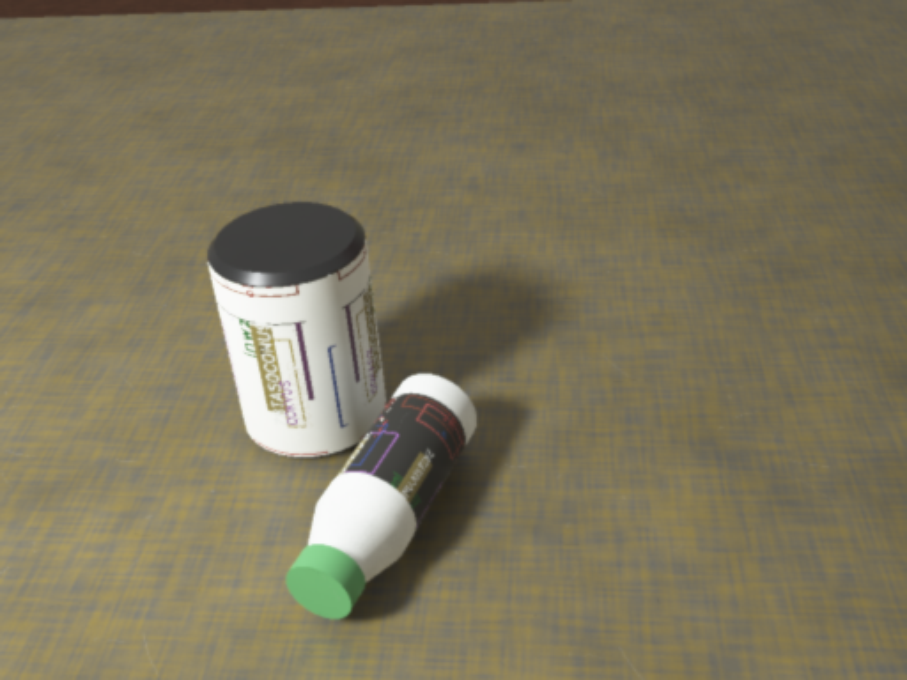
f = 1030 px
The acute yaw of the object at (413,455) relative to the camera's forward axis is 25°.
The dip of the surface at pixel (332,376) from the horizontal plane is 90°.
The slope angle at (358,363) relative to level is 90°.
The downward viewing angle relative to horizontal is 36°.
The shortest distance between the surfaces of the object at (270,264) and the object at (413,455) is 1.1 cm.
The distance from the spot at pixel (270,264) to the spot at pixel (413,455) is 10.7 cm.
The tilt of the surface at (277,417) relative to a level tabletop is 90°.
